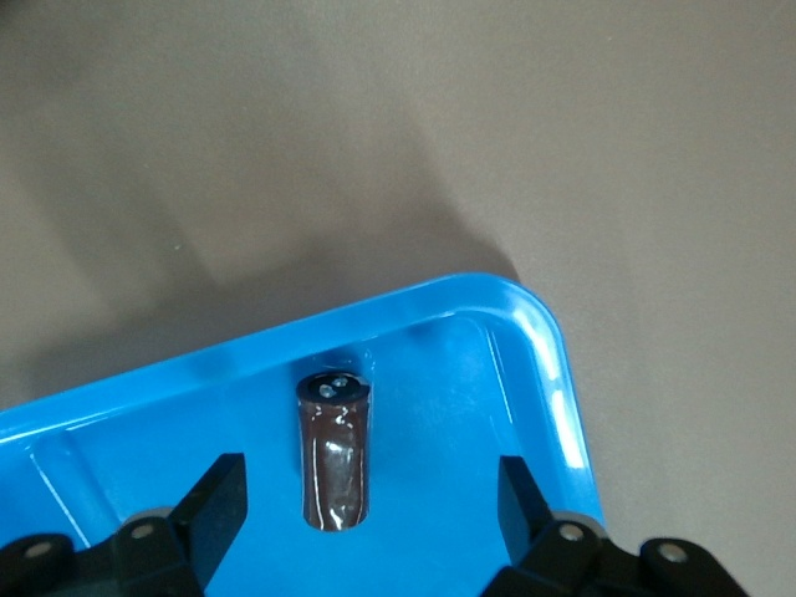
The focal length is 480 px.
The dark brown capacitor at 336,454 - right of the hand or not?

No

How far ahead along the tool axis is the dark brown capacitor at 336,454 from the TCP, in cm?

Approx. 2.5 cm

